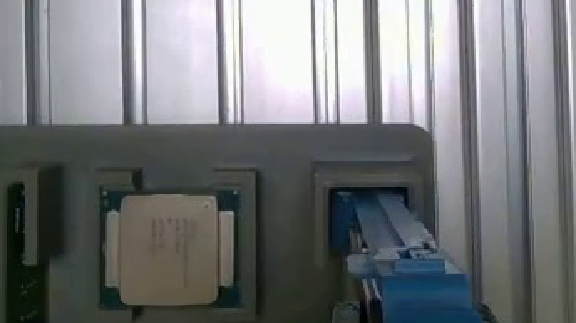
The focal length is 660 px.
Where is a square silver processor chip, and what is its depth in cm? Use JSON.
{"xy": [169, 243], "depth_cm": 24.9}
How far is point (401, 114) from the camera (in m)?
0.279
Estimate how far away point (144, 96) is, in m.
0.275
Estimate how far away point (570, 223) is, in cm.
28.1
